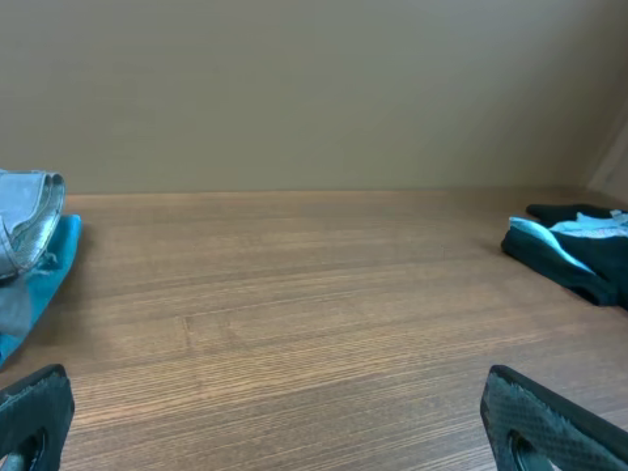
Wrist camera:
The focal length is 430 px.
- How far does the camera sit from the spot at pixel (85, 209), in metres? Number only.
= 0.510
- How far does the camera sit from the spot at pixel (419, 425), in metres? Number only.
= 0.318
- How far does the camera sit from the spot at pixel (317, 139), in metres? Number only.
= 0.655
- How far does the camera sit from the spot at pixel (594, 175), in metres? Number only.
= 0.986
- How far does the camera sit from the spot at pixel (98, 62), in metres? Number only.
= 0.482
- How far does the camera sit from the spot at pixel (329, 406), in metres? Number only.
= 0.318
